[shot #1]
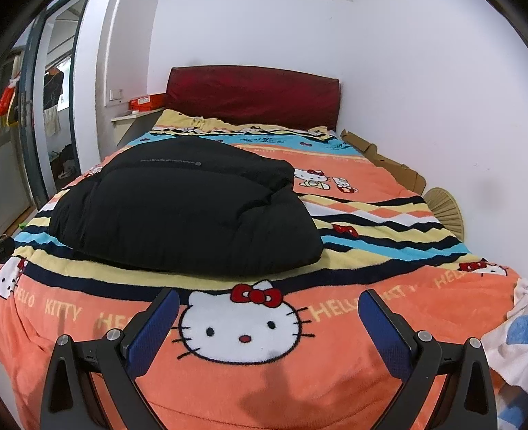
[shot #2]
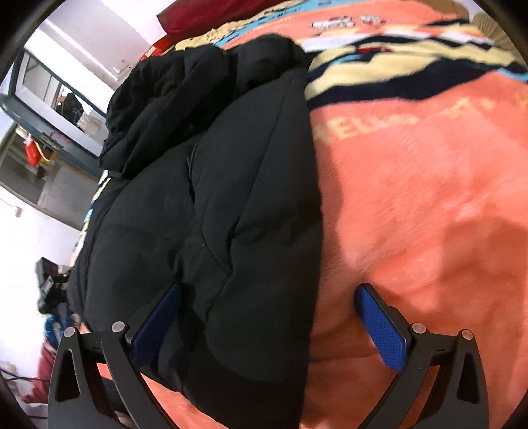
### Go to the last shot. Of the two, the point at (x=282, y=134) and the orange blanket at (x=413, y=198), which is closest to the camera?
The orange blanket at (x=413, y=198).

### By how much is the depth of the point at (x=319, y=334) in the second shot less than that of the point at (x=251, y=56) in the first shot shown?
134.4 centimetres.

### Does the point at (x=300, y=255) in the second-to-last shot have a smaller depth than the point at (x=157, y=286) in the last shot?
No.

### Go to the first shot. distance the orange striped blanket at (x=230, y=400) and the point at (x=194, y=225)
Approximately 21.8 centimetres.

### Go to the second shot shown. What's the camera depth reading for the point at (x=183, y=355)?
Approximately 7.8 centimetres.

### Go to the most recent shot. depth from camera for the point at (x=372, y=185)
Approximately 9.9 centimetres.

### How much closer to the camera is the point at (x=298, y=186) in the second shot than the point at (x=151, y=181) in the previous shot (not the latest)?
19.2 centimetres.

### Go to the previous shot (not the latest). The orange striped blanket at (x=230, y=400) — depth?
Approximately 14.0 centimetres.

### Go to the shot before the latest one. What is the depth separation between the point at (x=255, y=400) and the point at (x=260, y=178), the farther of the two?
Approximately 23.5 centimetres.

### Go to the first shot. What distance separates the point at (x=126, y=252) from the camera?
Approximately 27.0 centimetres.

